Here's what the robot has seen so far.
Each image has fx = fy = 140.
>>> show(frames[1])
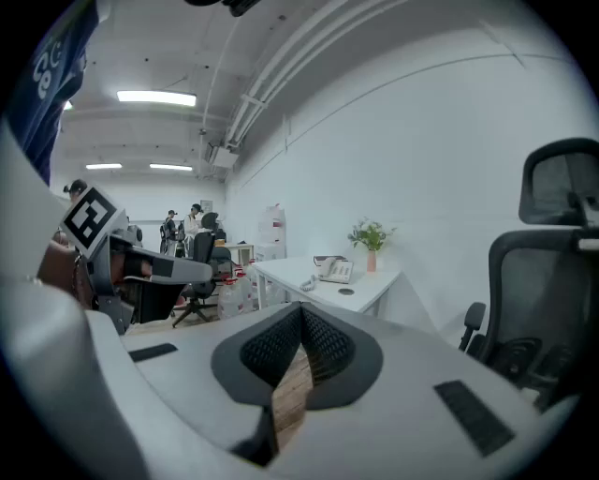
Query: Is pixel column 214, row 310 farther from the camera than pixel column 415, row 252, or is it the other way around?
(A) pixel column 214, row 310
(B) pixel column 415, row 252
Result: (A) pixel column 214, row 310
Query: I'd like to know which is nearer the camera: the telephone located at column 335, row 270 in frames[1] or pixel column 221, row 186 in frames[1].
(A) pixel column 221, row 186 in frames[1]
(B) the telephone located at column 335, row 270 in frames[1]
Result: (B) the telephone located at column 335, row 270 in frames[1]
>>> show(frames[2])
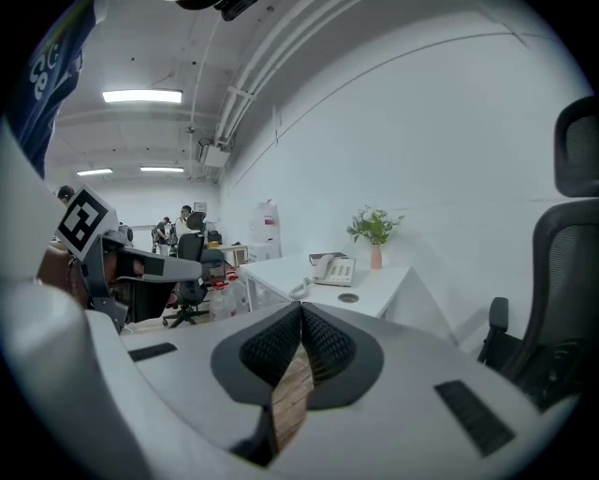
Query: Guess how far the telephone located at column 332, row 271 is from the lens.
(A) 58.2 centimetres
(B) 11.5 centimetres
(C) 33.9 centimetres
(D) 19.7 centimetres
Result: (A) 58.2 centimetres
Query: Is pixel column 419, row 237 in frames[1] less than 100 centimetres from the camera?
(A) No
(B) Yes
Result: (B) Yes
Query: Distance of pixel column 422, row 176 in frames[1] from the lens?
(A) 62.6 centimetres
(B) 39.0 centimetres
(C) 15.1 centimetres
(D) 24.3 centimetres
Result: (A) 62.6 centimetres
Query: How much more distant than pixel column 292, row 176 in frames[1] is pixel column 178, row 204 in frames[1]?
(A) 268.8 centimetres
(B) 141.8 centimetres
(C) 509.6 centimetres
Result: (A) 268.8 centimetres
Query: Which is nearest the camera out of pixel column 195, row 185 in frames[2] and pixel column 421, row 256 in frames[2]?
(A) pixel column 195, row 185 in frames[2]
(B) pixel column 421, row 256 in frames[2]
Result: (B) pixel column 421, row 256 in frames[2]
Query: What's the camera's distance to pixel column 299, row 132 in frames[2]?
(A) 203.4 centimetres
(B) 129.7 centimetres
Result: (B) 129.7 centimetres
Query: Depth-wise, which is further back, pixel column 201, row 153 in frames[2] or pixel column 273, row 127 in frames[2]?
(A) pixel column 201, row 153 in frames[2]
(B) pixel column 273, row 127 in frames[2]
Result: (A) pixel column 201, row 153 in frames[2]
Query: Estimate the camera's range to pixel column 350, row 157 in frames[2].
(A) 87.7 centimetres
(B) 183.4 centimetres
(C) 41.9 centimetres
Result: (A) 87.7 centimetres
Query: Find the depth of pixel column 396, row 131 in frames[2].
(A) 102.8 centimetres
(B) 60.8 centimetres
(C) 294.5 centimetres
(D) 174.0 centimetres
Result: (B) 60.8 centimetres
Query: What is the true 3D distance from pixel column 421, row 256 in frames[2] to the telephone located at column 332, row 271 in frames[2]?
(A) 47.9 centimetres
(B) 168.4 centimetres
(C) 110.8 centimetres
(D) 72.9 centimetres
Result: (A) 47.9 centimetres
